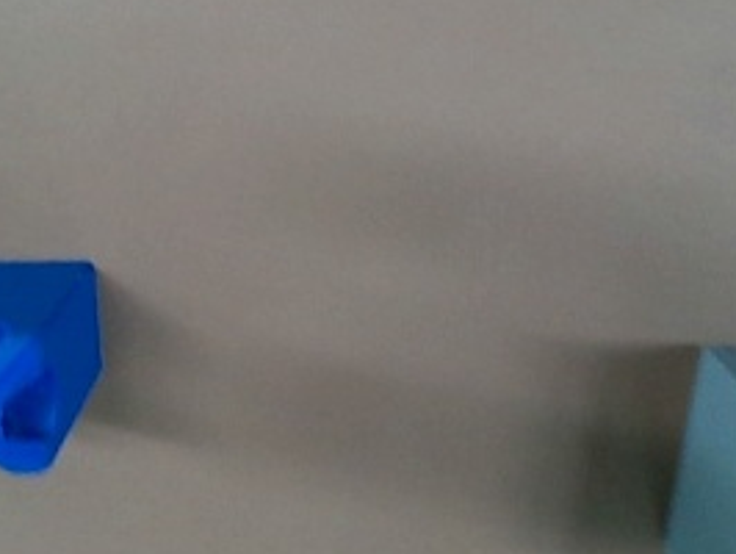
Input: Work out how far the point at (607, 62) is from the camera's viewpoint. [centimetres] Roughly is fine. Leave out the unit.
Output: 38
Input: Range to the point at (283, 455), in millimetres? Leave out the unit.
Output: 424
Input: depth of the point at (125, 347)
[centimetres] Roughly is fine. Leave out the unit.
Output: 41
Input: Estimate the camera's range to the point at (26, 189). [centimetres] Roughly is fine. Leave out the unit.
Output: 39
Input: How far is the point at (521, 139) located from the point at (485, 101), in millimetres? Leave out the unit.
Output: 20
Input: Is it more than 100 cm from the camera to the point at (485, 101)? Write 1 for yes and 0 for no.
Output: 0
